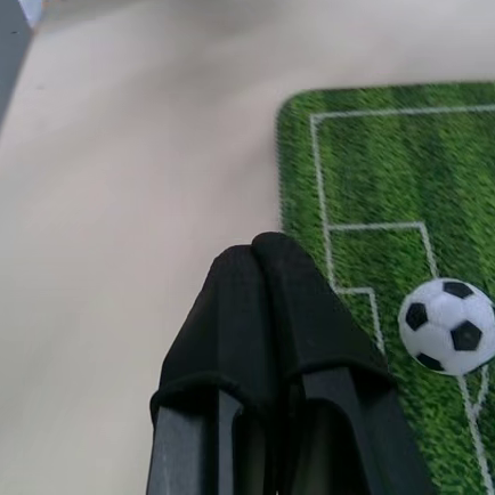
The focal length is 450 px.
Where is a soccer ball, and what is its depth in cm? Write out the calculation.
Position in the image: (451, 329)
Endpoints: (427, 282), (471, 370)
Size in the image = √((471 - 427)² + (370 - 282)²) = 98 px
True size ≈ 2.4 cm
Depth = focal length × true size / size in the image = 450 × 2.4 / 98 = 11.0 cm
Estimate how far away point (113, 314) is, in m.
0.134
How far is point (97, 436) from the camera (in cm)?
11.7
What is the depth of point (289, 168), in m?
0.160
